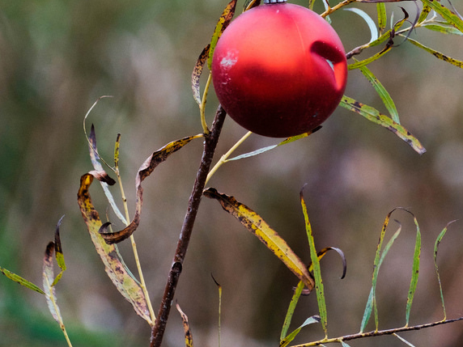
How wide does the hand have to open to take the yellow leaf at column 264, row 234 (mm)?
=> 8 mm
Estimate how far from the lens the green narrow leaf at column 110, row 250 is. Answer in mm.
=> 485 mm
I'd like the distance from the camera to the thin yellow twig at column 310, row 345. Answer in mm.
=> 505 mm
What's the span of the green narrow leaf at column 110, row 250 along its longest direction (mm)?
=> 75 mm
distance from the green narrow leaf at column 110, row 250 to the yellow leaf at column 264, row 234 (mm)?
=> 77 mm
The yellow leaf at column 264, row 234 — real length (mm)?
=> 64 mm
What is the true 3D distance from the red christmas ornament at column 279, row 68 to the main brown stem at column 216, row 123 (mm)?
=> 62 mm
